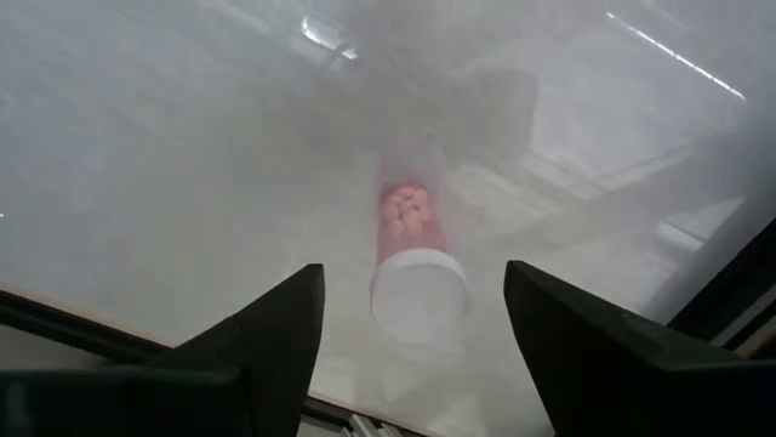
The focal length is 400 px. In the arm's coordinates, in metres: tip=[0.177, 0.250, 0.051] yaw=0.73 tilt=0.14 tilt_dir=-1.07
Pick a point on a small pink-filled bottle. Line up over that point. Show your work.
Small pink-filled bottle: at (418, 281)
Where the gripper would land: (424, 284)
Gap right in the image ~ -0.002 m
Gap up in the image ~ 0.003 m
Image right, in the arm's axes = (cos(yaw), sin(yaw)) = (cos(0.73), sin(0.73)) = (0.745, 0.667)
Image up, in the arm's axes = (-sin(yaw), cos(yaw)) = (-0.667, 0.745)
Move = gap right * image right + gap up * image up = -0.002 * (0.745, 0.667) + 0.003 * (-0.667, 0.745) = (-0.003, 0.001) m
Goal = tip + move = (0.177, 0.250) + (-0.003, 0.001) = (0.174, 0.251) m
Length of the move = sqrt((-0.003)**2 + 0.001**2) = 0.003 m
Already lined up (within 0.02 m)? 0.003 < 0.02, so yes
